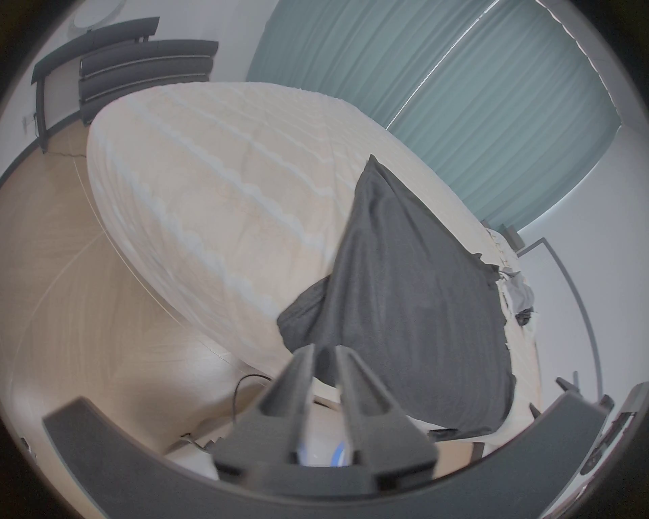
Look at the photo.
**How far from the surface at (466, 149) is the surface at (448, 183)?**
36.1 centimetres

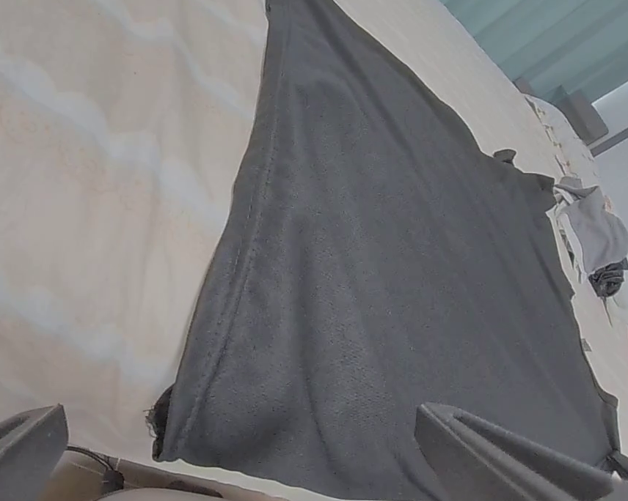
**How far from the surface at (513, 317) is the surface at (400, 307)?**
19.6 centimetres

